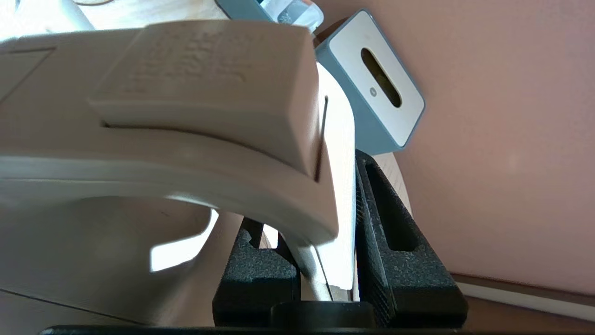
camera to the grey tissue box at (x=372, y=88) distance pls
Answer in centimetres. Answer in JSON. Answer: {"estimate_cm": 37.8}
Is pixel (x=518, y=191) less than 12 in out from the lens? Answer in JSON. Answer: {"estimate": false}
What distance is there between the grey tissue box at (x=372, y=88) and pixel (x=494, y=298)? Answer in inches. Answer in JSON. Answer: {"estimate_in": 25.0}
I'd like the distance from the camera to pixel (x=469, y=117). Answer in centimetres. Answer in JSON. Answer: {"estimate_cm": 44.4}
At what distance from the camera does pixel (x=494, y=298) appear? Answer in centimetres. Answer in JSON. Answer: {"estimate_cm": 69.6}
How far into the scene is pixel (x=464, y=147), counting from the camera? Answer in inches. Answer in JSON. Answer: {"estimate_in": 19.1}
